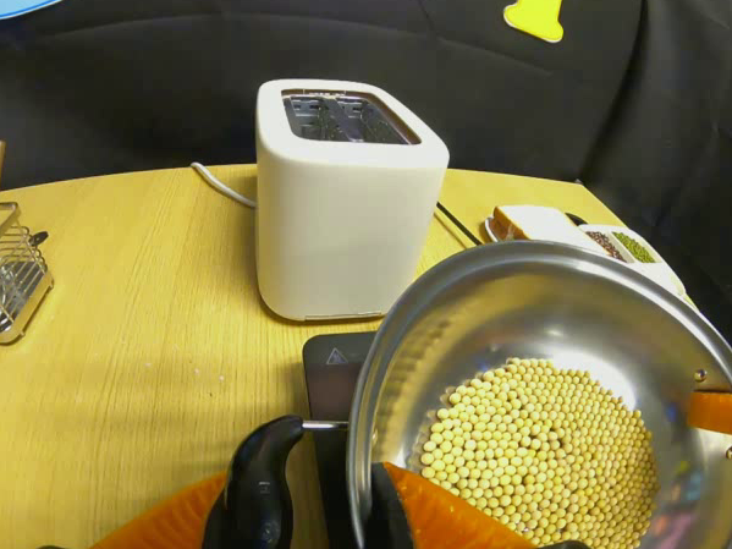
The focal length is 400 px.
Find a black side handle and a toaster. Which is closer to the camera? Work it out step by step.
Black side handle: at (265, 509), depth ≈ 10.5 cm
Toaster: at (348, 203), depth ≈ 23.6 cm
Depths: 10.5 < 23.6
Answer: black side handle
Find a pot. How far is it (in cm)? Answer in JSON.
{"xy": [554, 442], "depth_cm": 18.7}
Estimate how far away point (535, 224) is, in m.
0.363
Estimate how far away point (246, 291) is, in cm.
35.9
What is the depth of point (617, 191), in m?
0.729
